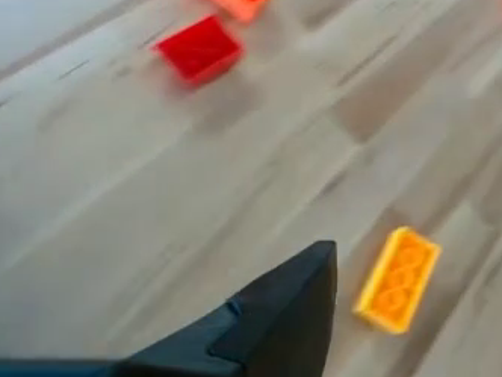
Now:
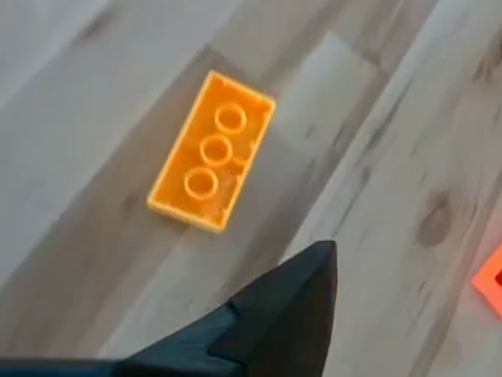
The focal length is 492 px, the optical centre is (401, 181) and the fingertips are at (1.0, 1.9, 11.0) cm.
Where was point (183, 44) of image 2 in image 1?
[378, 202]
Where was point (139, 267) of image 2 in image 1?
[343, 354]
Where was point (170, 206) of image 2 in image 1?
[374, 314]
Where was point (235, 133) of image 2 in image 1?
[411, 268]
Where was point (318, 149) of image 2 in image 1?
[451, 281]
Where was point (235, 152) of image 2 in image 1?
[410, 280]
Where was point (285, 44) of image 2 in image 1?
[437, 206]
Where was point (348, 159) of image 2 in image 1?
[471, 291]
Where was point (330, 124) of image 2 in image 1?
[460, 265]
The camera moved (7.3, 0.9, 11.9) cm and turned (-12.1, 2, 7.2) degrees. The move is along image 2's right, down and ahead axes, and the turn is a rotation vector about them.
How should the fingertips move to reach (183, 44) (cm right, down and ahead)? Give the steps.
In image 1: (378, 202)
Lens distortion: small
With the camera's turn undone = (378, 202) rotated by (12.1, -2, -7.2) degrees = (357, 101)
Disparity in x = 357 − 183 = 174 px
Pixels from centre = 357 − 401 = -44 px
Depth = (focal length × move right − pixels from centre × move ahead) / disparity = (492 × 7.3 − (-44) × 11.9) / 174 = (3591.6 − (-523.6)) / 174 = 4115.2 / 174 = 23.7 cm
Right of the camera = (x − centre x) × depth / focal length = (183 − 401) × 23.7 / 492 = -10.5 cm
Down from the camera = (y − centre y) × depth / focal length = (44 − 181) × 23.7 / 492 = -6.6 cm
Offset = (right, down, depth) − fingertips = (-10.5, -6.6, 23.7) − (1.0, 1.9, 11.0) = (-11.5, -8.5, 12.7) cm
Between the fingers? no
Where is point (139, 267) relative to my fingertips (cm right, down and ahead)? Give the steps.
In image 1: (343, 354)
Lens distortion: small
With the camera's turn undone = (343, 354) rotated by (12.1, -2, -7.2) degrees = (344, 251)
Disparity in x = 344 − 139 = 205 px
Pixels from centre = 344 − 401 = -57 px
Depth = (focal length × move right − pixels from centre × move ahead) / disparity = (492 × 7.3 − (-57) × 11.9) / 205 = (3591.6 − (-678.3)) / 205 = 4269.9 / 205 = 20.8 cm
Right of the camera = (x − centre x) × depth / focal length = (139 − 401) × 20.8 / 492 = -11.1 cm
Down from the camera = (y − centre y) × depth / focal length = (267 − 181) × 20.8 / 492 = 3.6 cm
Offset = (right, down, depth) − fingertips = (-11.1, 3.6, 20.8) − (1.0, 1.9, 11.0) = (-12.1, 1.7, 9.8) cm
Between the fingers? no
